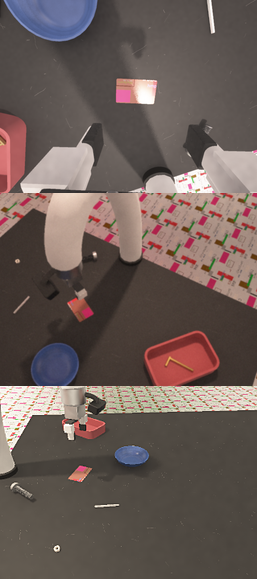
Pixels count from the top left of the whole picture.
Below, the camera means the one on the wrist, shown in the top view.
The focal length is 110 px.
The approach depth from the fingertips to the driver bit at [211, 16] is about 16.0 cm.
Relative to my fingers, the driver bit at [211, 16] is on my right.
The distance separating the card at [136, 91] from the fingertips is 15.2 cm.
